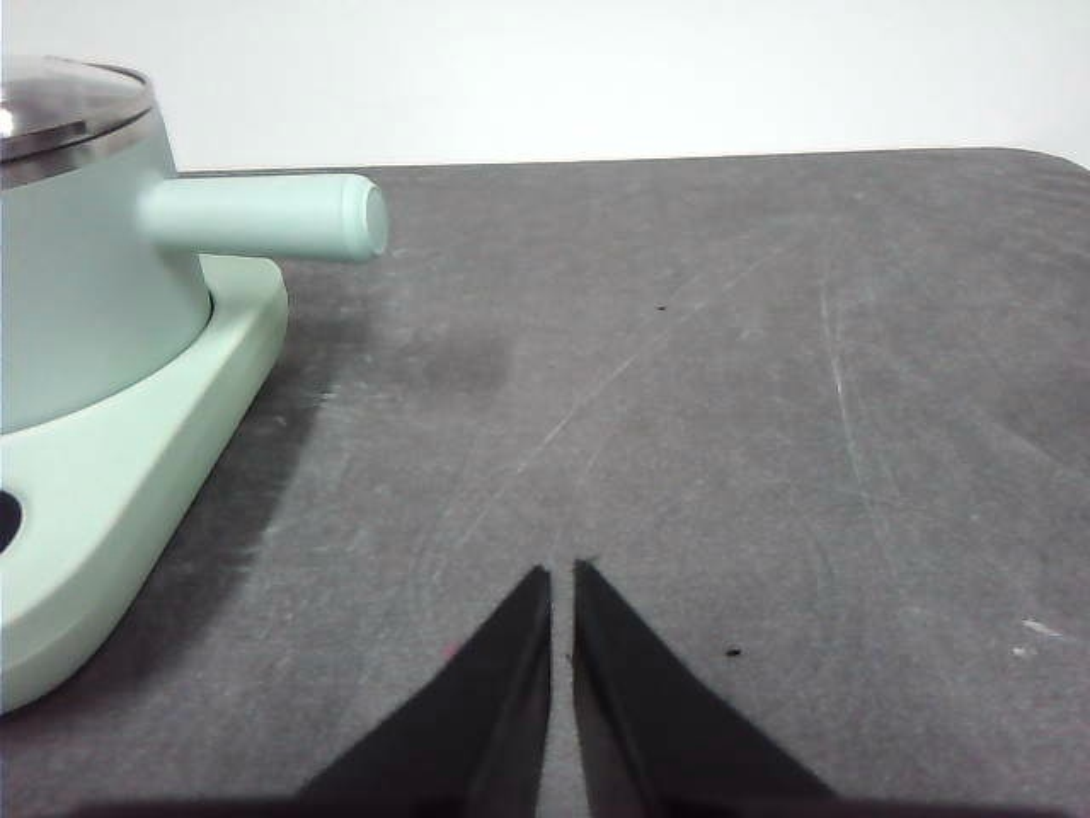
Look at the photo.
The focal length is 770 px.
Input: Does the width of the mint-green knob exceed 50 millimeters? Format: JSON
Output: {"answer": false}
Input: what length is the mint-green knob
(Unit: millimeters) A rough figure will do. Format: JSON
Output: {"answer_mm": 84}
